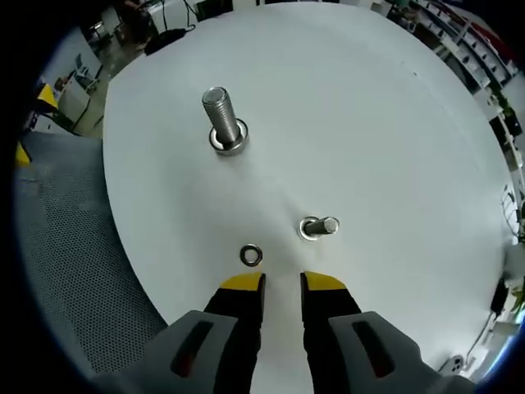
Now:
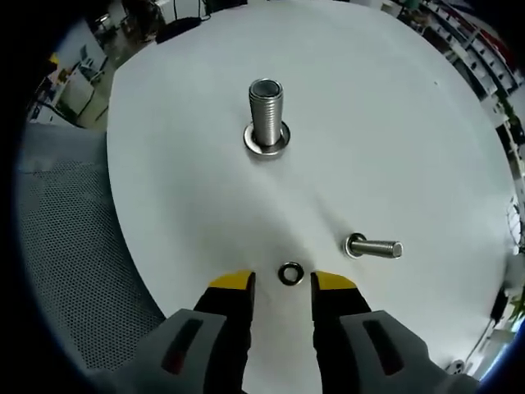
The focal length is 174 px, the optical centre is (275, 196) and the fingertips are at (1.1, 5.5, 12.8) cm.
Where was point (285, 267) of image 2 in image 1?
[245, 248]
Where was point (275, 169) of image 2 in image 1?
[237, 164]
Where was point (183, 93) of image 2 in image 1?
[166, 100]
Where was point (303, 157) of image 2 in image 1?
[263, 151]
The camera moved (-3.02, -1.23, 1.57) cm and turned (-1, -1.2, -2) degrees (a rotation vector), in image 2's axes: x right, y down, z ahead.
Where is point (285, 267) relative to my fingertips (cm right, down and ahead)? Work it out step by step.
Same point in image 1: (245, 248)
Lens distortion: small
Corrected for the turn = (245, 248) rotated by (1, 1.2, 2) degrees = (247, 244)
Disparity in x = 247 - 285 = -38 px
Pixels from centre = 247 - 275 = -28 px
Depth = (focal length * move right - pixels from centre * move ahead) / disparity = (174 * (-3.02) - (-28) * 1.57) / (-38) = (-525.48 - (-43.96)) / (-38) = -481.52 / (-38) = 12.7 cm
Right of the camera ≈ 0.8 cm
Down from the camera ≈ 5.4 cm
Offset = (right, down, depth) - fingertips = (0.8, 5.4, 12.7) - (1.1, 5.5, 12.8) = (-0.3, -0.1, -0.1) cm
If I closed now, would that point be between the fingertips? yes
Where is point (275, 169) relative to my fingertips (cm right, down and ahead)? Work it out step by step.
Same point in image 1: (237, 164)
Lens distortion: small
Corrected for the turn = (237, 164) rotated by (1, 1.2, 2) degrees = (242, 160)
Disparity in x = 242 - 275 = -33 px
Pixels from centre = 242 - 275 = -33 px
Depth = (focal length * move right - pixels from centre * move ahead) / disparity = (174 * (-3.02) - (-33) * 1.57) / (-33) = (-525.48 - (-51.81)) / (-33) = -473.67 / (-33) = 14.4 cm
Right of the camera = (x - centre x) * depth / focal length = (275 - 275) * 14.4 / 174 = 0.0 cm
Down from the camera = (y - centre y) * depth / focal length = (169 - 196) * 14.4 / 174 = -2.2 cm
Offset = (right, down, depth) - fingertips = (0.0, -2.2, 14.4) - (1.1, 5.5, 12.8) = (-1.1, -7.7, 1.6) cm
If I closed now, would that point be between the fingertips? no
